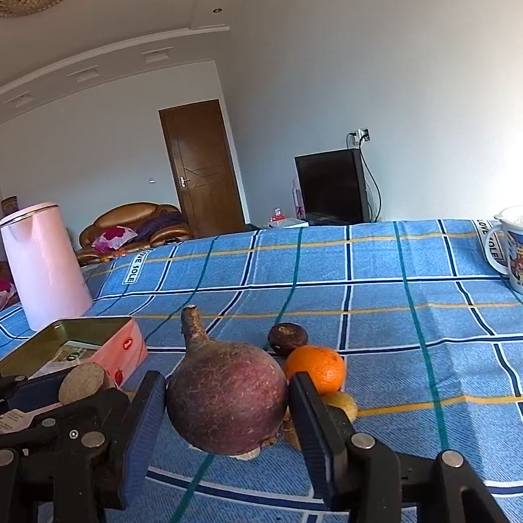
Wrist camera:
Is the beet's width under 3 centimetres?
[A] Yes
[B] No
Answer: [B] No
Tell me how far into the scene the beet sits, measured from the camera.
[A] 5.5 centimetres
[B] 10.2 centimetres
Answer: [B] 10.2 centimetres
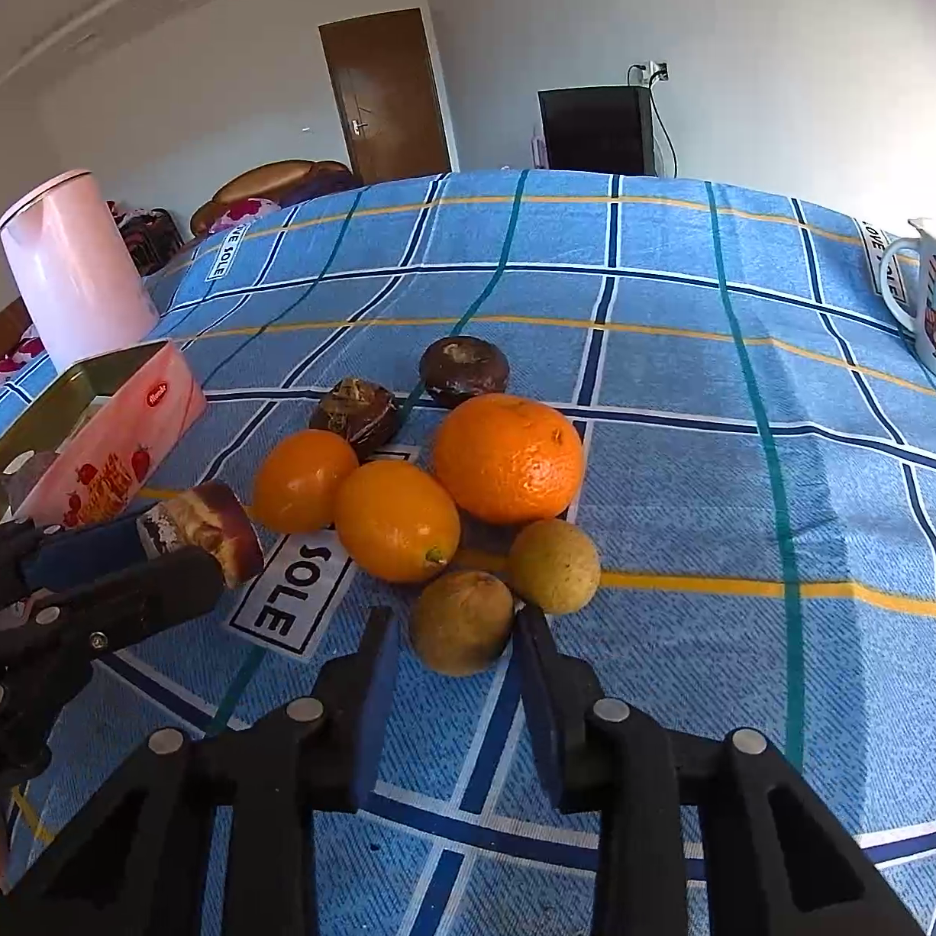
Tell me how far into the scene the open pink tin sits, measured from the camera.
[A] 34.4 centimetres
[B] 12.2 centimetres
[C] 57.8 centimetres
[D] 20.5 centimetres
Answer: [D] 20.5 centimetres
